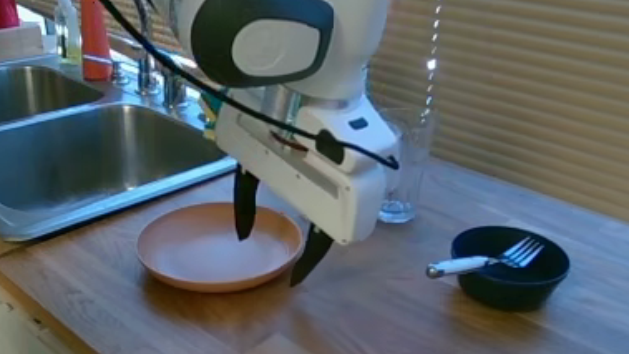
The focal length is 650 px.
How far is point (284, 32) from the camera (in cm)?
47.0
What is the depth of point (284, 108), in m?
0.56
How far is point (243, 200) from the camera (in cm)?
69.6
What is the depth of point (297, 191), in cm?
62.1
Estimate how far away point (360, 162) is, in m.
0.54
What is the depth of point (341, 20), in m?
0.50
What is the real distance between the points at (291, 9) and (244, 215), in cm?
27.8
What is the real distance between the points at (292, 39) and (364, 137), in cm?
11.5
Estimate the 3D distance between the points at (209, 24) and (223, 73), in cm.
3.8
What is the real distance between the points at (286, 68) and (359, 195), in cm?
12.9
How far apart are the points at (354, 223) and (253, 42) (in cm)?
18.6
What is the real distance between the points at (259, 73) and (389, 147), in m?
0.14
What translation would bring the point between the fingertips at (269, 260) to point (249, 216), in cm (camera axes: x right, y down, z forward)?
-2.2, -4.7, -0.5
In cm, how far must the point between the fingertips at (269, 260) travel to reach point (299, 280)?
5.3
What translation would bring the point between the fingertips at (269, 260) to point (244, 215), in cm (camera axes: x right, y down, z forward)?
-2.7, -4.8, -1.4
